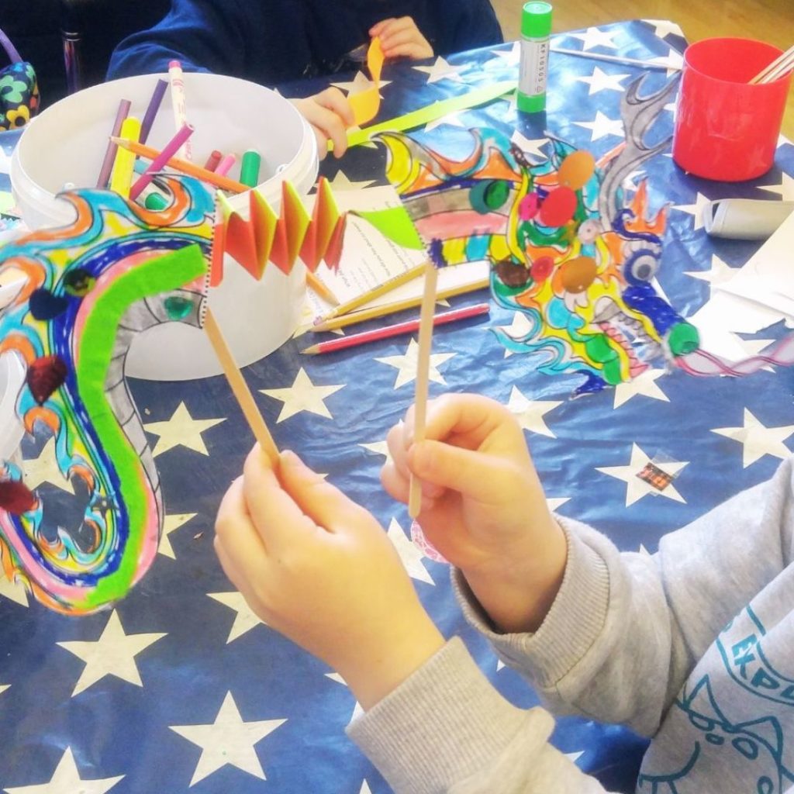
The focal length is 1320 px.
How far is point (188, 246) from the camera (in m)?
0.72
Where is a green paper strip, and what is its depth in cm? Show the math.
Location: (95, 385)
Opposite edges: (95, 604), (139, 264)
Size in the image = √((139 - 95)² + (604 - 264)²) = 343 px
Real size ≈ 18.9 cm
Depth = focal length × real size / size in the image = 1320 × 18.9 / 343 = 72.7 cm
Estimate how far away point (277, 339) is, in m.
0.99
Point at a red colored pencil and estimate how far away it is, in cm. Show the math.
Location: (396, 329)
Opposite edges: (301, 351), (490, 306)
Size in the image = √((490 - 301)² + (351 - 306)²) = 194 px
Real size ≈ 14.8 cm
Depth = focal length × real size / size in the image = 1320 × 14.8 / 194 = 100.7 cm
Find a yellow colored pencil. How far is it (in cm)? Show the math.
Location: (395, 306)
Opposite edges: (311, 329), (489, 281)
Size in the image = √((489 - 311)² + (329 - 281)²) = 184 px
Real size ≈ 14.2 cm
Depth = focal length × real size / size in the image = 1320 × 14.2 / 184 = 101.9 cm
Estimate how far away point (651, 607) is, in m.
0.82
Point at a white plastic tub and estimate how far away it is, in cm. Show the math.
Location: (216, 129)
Opposite edges: (97, 86), (285, 340)
Size in the image = √((285 - 97)² + (340 - 86)²) = 316 px
Real size ≈ 23.4 cm
Depth = focal length × real size / size in the image = 1320 × 23.4 / 316 = 97.7 cm
